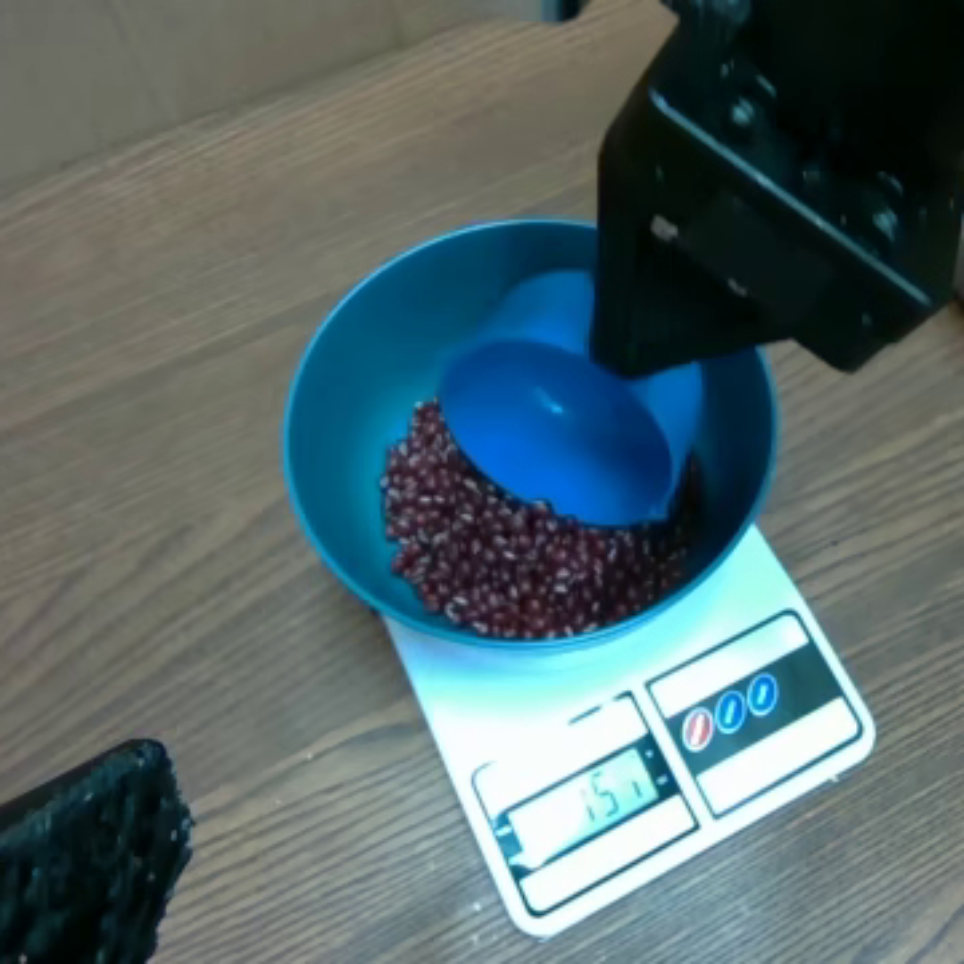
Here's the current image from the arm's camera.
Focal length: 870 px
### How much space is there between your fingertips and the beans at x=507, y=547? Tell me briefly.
Measured from the fingertips, the beans at x=507, y=547 is 9.0in away.

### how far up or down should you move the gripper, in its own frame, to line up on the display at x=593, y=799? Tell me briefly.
It's 6.8in down in the gripper's frame.

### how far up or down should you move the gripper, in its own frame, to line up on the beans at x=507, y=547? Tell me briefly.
Move the gripper 3.6in down.

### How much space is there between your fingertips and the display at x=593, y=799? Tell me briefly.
Measured from the fingertips, the display at x=593, y=799 is 9.4in away.

